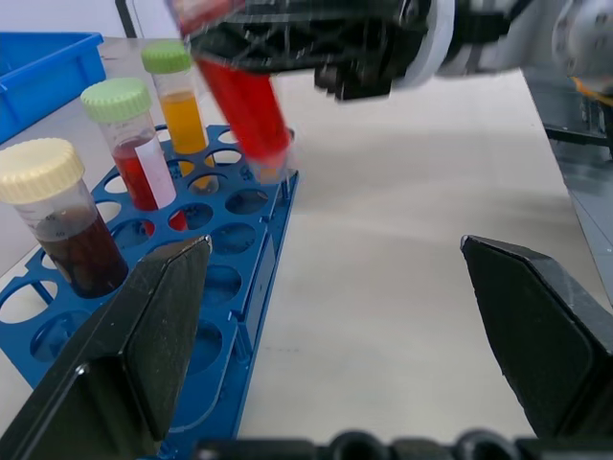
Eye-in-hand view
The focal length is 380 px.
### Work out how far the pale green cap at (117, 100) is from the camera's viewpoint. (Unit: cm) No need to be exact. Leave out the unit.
20

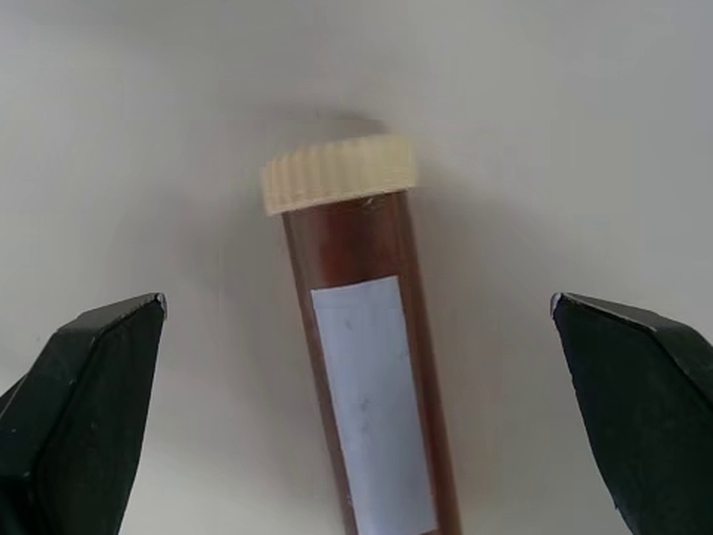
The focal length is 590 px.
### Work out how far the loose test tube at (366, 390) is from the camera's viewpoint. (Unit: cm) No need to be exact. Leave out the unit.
12

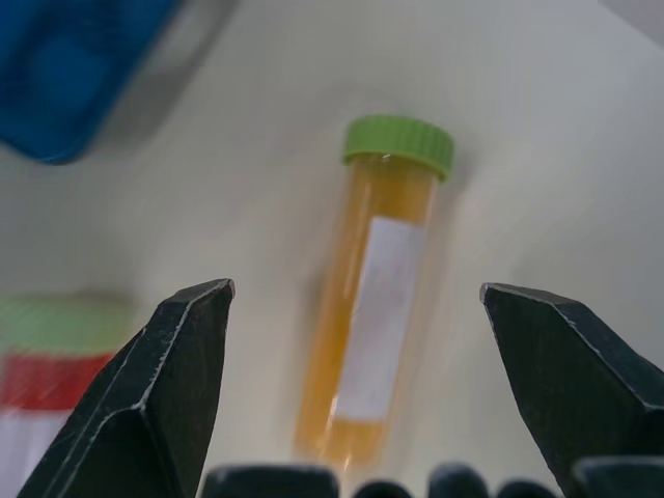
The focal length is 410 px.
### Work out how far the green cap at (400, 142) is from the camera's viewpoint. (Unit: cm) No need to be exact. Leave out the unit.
13

